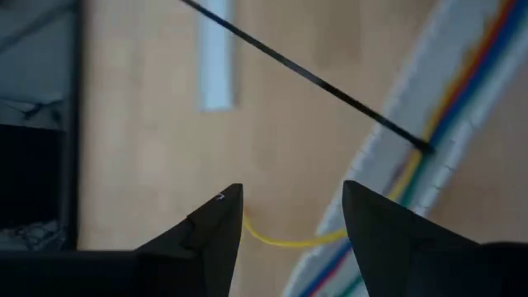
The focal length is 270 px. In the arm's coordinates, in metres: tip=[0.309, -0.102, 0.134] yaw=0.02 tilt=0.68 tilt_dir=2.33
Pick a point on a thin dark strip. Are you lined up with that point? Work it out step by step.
Thin dark strip: at (422, 145)
Going straight down, the gripper lands at: (355, 191)
Error right in the image ≈ 0.054 m
Error up in the image ≈ 0.035 m
Image right, in the arm's axes = (cos(yaw), sin(yaw)) = (cos(0.02), sin(0.02)) = (1.000, 0.020)
Image up, in the arm's axes = (-sin(yaw), cos(yaw)) = (-0.020, 1.000)
Move = error right * image right + error up * image up = 0.054 * (1.000, 0.020) + 0.035 * (-0.020, 1.000) = (0.053, 0.036) m
New position = tip + move = (0.309, -0.102) + (0.053, 0.036) = (0.362, -0.066) m
Length of the move = sqrt(0.053^2 + 0.036^2) = 0.064 m
Lined up (within 0.02 m)? 0.064 >= 0.02, so no
